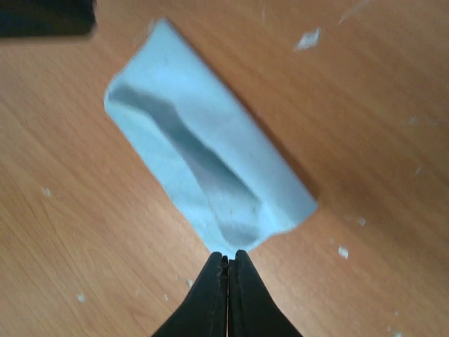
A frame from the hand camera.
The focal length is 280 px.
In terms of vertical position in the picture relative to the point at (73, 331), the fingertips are further up.
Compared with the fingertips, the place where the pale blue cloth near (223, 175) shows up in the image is higher.
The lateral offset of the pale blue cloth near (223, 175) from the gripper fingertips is 0.3 cm to the left.
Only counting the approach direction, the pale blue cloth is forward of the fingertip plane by 6.6 cm.
